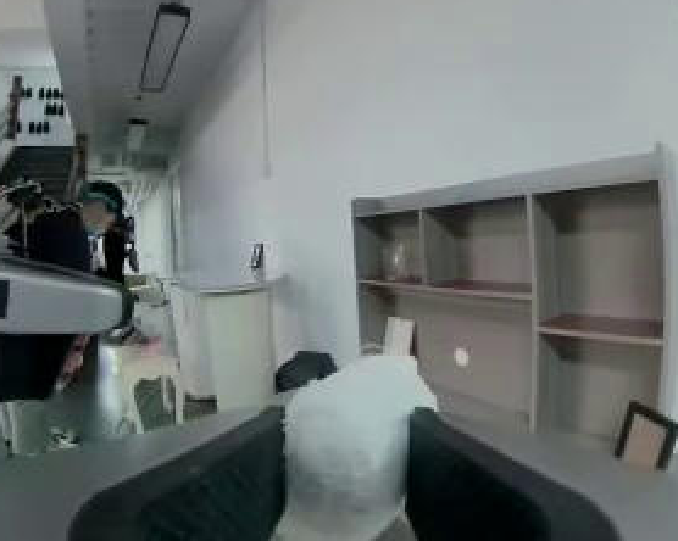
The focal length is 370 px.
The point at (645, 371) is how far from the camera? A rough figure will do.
620 millimeters

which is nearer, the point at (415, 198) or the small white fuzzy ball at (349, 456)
the small white fuzzy ball at (349, 456)

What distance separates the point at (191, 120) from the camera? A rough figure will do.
3884 millimeters

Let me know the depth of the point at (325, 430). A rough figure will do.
101 millimeters

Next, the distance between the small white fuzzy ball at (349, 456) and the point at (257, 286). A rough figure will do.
1491 millimeters

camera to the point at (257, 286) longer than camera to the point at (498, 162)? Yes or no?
yes

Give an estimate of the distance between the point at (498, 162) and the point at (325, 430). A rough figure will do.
929 millimeters

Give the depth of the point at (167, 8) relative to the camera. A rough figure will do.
1698 millimeters

